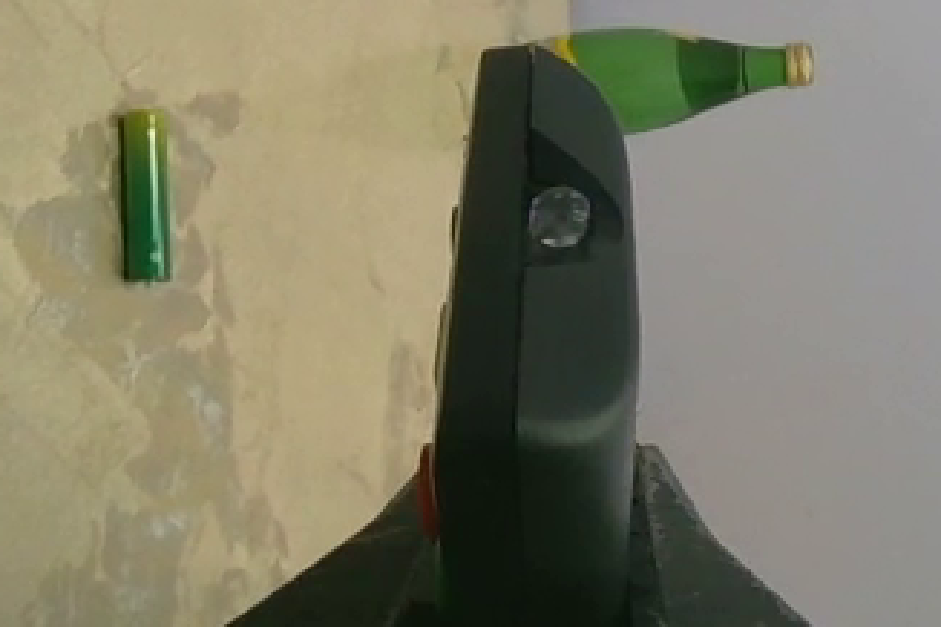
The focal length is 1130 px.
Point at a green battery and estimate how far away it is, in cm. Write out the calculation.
Pixel: (145, 127)
Endpoints: (141, 110), (147, 280)
Span in pixels = sqrt((147 - 141)^2 + (280 - 110)^2) = 170 px
Physical span ≈ 4.2 cm
Depth = focal length * physical span / span in pixels = 1130 * 4.2 / 170 = 27.9 cm
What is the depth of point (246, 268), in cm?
34.2
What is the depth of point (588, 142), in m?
0.093
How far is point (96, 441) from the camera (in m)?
0.262
